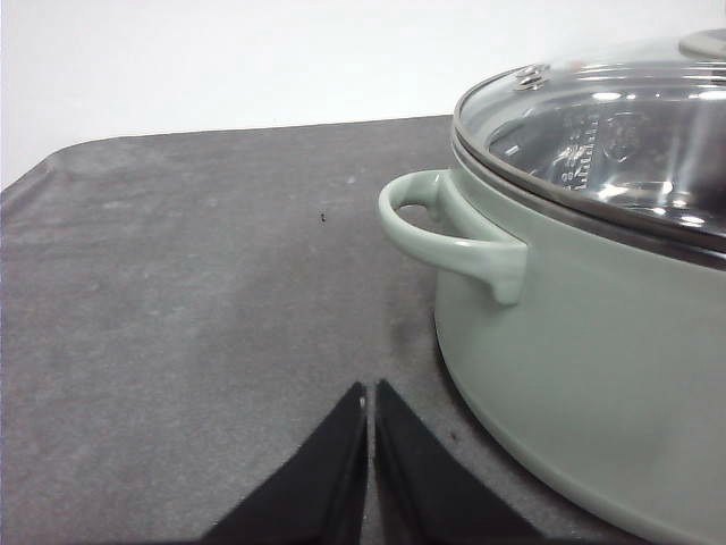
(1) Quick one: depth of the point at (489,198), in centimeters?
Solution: approximately 18.6 cm
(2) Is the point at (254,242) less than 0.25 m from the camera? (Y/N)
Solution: N
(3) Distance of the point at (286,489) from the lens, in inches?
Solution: approximately 3.1 in
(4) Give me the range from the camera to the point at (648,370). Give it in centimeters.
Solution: approximately 15.5 cm
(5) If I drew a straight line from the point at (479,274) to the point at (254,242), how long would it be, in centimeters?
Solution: approximately 29.9 cm
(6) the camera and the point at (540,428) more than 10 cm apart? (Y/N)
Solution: Y
